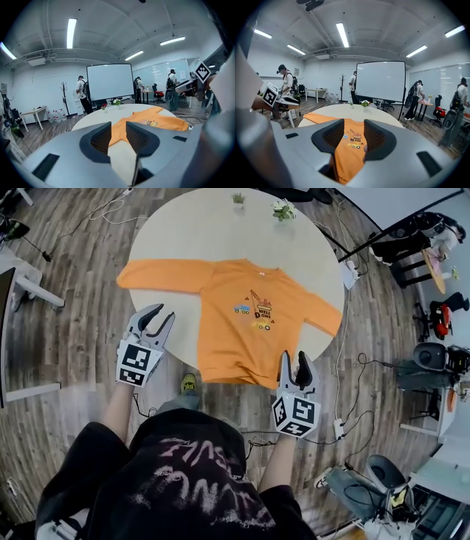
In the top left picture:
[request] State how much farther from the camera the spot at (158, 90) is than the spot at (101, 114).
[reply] About 7.7 feet.
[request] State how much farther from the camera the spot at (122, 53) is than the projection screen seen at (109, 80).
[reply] About 6.7 feet.
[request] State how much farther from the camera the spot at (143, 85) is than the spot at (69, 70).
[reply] About 4.9 feet.
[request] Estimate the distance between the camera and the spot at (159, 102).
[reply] About 9.2 feet.
